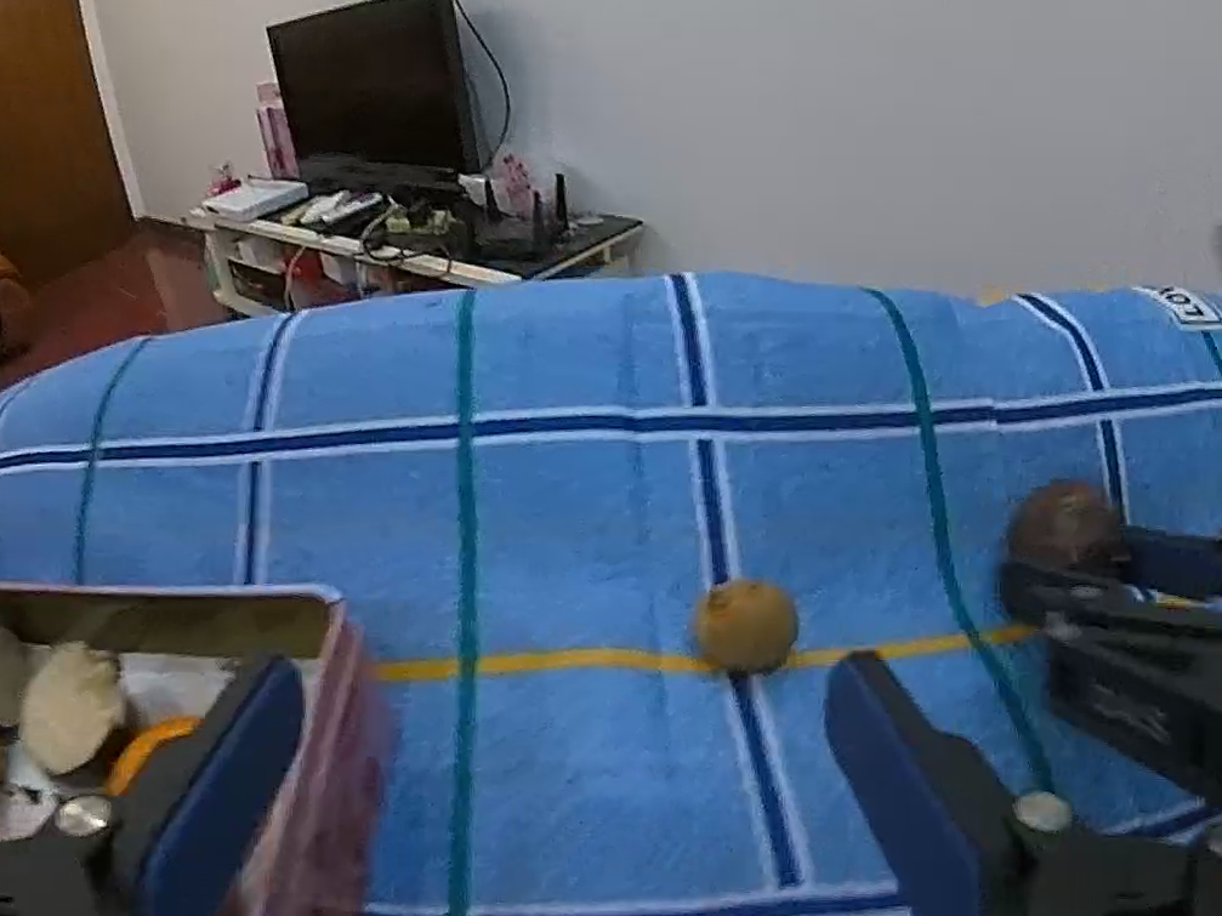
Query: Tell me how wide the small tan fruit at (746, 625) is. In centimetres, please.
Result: 3.0
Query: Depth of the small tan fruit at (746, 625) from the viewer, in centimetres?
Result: 19.7
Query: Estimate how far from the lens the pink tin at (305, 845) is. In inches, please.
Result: 5.2
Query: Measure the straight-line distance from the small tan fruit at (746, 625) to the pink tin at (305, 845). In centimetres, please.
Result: 12.7
